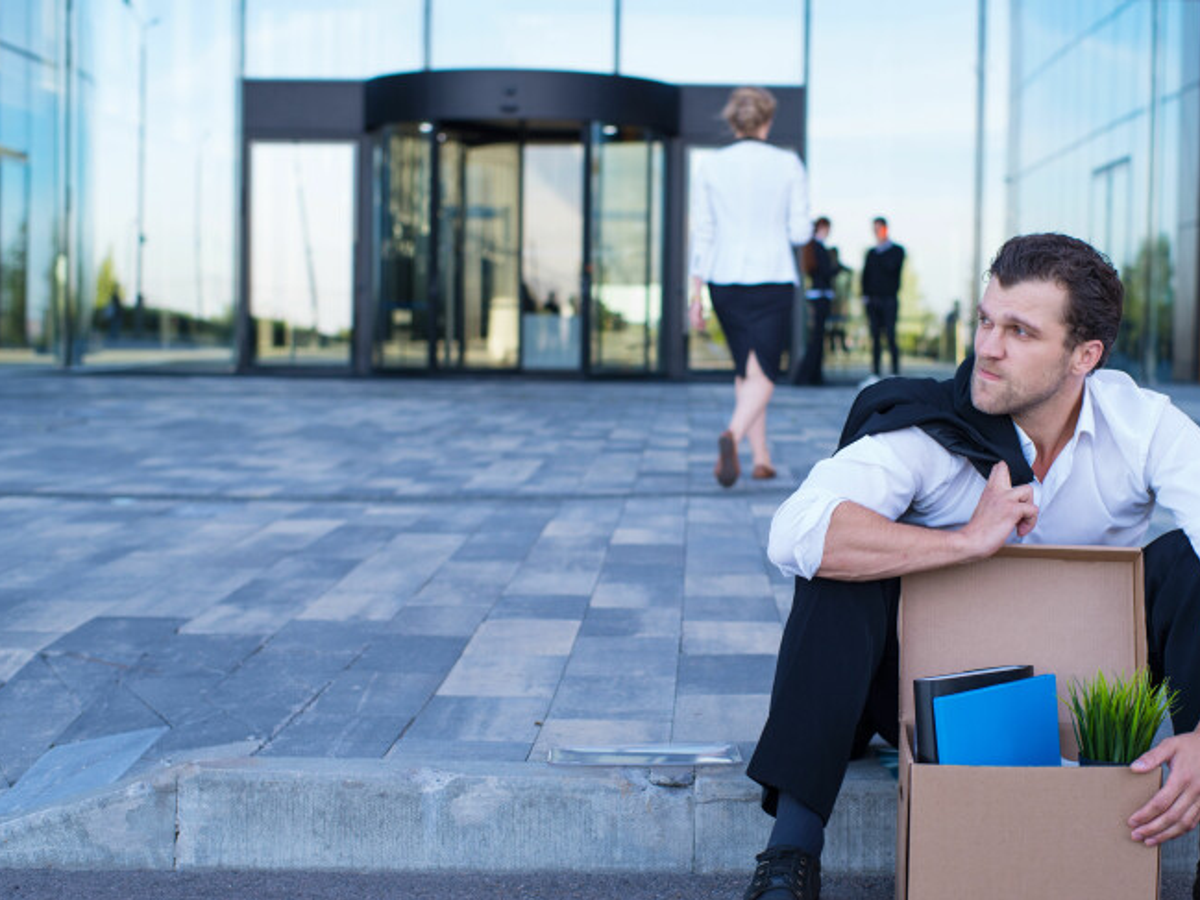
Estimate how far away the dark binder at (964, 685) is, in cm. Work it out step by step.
Edges: (917, 762), (1025, 664)
Physical span ≈ 23.6 cm
Span in pixels = √((1025 - 917)² + (762 - 664)²) = 146 px
Focal length ≈ 1530 px
Distance from the camera = focal length × physical span / span in pixels = 1530 × 23.6 / 146 = 247.3 cm
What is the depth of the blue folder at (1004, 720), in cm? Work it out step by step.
Edges: (934, 720), (1058, 720)
Physical span ≈ 20.3 cm
Span in pixels = 1058 - 934 = 124 px
Distance from the camera = focal length × physical span / span in pixels = 1530 × 20.3 / 124 = 250.5 cm
